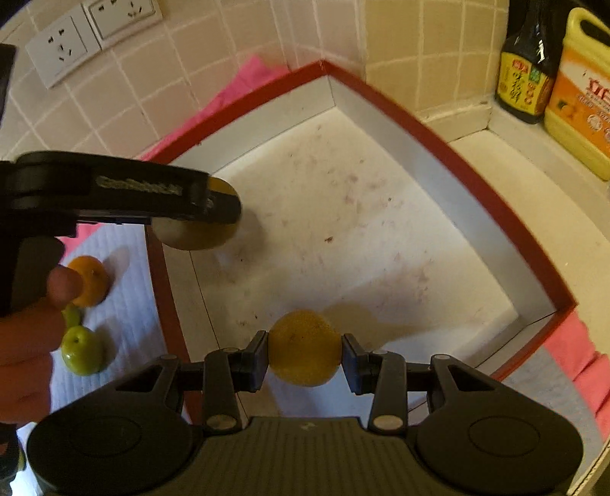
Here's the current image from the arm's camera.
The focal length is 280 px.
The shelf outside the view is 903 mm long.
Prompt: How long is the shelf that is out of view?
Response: It is 903 mm long.

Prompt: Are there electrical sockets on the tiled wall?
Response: Yes, there are sockets on the wall at the top left.

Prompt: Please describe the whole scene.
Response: A black gripper at the bottom of the view holds a round yellow-orange fruit over an open white box with a reddish-brown rim. On the left, a hand is next to another black gripper arm, with more fruit lying on a pale striped cloth. Behind them are a tiled wall with sockets, a dark bottle and a yellow jug.

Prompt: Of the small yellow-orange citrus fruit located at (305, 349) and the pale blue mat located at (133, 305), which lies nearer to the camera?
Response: the small yellow-orange citrus fruit

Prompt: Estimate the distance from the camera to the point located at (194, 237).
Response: 173 mm

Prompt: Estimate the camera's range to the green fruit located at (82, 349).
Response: 197 mm

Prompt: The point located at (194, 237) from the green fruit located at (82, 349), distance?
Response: 170 mm

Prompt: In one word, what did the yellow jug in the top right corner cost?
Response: Unknown

